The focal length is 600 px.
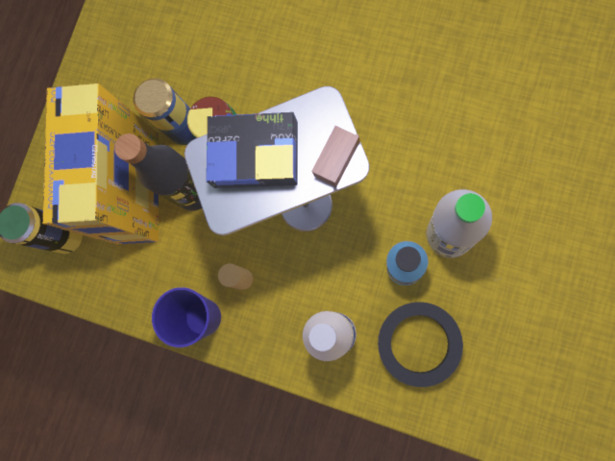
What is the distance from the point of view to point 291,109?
62.2cm

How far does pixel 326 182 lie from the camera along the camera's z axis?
60.5cm

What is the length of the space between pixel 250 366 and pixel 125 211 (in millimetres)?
273

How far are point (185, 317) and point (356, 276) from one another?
0.25 metres

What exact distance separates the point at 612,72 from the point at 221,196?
0.59m

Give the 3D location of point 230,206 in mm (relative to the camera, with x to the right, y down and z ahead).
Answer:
(-79, -25, 615)

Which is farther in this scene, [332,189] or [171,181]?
[171,181]

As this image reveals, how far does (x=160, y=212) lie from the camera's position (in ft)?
2.92

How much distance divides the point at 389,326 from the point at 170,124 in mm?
401

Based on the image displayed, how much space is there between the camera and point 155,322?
0.77 metres

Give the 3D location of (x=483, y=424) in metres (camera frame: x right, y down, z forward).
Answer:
(0.232, 0.255, 0.788)

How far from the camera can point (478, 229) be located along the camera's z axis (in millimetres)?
664

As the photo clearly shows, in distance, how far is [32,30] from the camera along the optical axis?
1.86 meters

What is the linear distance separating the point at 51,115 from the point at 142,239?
0.705 ft

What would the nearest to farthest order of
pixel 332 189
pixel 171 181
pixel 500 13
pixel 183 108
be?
1. pixel 332 189
2. pixel 171 181
3. pixel 183 108
4. pixel 500 13

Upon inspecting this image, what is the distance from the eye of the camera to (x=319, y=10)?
905 millimetres

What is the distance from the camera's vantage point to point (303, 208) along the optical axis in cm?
85.4

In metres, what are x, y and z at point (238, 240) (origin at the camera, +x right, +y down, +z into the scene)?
(-0.100, 0.015, 0.868)

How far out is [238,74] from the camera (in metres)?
0.91

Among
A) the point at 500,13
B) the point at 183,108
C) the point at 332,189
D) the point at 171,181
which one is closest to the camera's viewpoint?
the point at 332,189

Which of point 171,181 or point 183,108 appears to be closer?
point 171,181

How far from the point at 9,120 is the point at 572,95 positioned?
161.9 centimetres

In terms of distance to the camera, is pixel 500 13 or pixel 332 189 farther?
pixel 500 13
